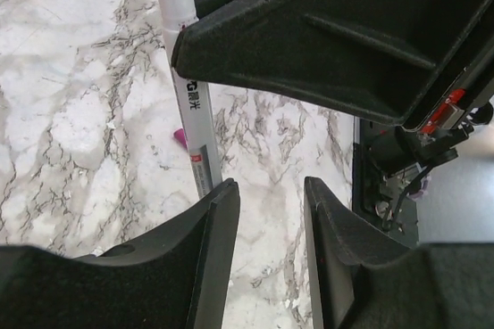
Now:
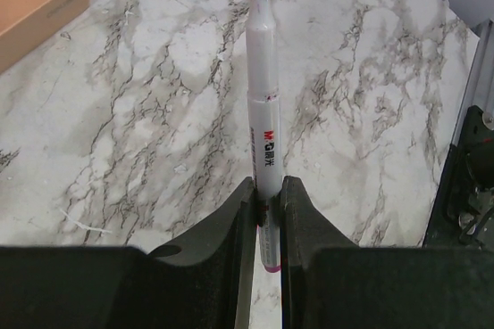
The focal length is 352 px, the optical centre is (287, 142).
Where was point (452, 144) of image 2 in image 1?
[355, 143]
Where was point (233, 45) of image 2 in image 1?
[122, 110]
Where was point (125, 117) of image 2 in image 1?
[19, 219]
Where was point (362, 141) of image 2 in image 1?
[273, 166]
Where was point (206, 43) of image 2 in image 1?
[92, 115]
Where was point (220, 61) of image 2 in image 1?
[112, 130]
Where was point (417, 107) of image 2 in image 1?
[316, 118]
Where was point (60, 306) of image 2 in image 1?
on the gripper
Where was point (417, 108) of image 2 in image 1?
[316, 119]
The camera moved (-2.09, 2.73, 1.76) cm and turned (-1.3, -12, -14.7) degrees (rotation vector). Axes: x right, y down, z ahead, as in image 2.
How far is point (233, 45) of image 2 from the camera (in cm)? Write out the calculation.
Match in image 1: (122, 110)
Lens distortion: small
With the camera's turn undone = (122, 110) rotated by (1.3, 12, 14.7) degrees = (217, 75)
Disparity in y = 75 − 45 = 30 px
Pixels from centre = 75 − 142 = -67 px
Depth = (focal length × move down − pixels from centre × move ahead) ÷ disparity = (352 × 2.73 − (-67) × 1.76) ÷ 30 = (960.96 − (-117.92)) ÷ 30 = 1078.88 ÷ 30 = 36.0 cm
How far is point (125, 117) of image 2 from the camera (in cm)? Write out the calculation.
Match in image 1: (19, 219)
Lens distortion: small
With the camera's turn undone = (19, 219) rotated by (1.3, 12, 14.7) degrees = (113, 149)
Disparity in y = 149 − 117 = 32 px
Pixels from centre = 149 − 142 = 7 px
Depth = (focal length × move down − pixels from centre × move ahead) ÷ disparity = (352 × 2.73 − 7 × 1.76) ÷ 32 = (960.96 − 12.32) ÷ 32 = 948.64 ÷ 32 = 29.6 cm
